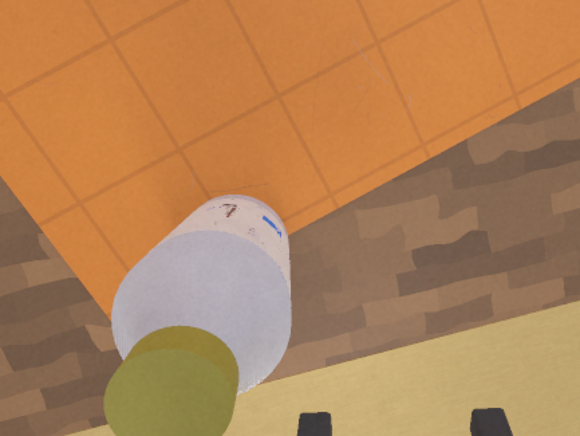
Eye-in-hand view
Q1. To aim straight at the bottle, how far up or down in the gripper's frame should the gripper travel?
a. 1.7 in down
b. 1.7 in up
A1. b

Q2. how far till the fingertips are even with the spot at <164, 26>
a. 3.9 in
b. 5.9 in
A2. b

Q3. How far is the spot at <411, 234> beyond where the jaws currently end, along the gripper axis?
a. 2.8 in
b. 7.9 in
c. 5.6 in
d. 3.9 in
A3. c

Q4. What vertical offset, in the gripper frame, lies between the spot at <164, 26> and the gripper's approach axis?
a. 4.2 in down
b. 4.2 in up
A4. b

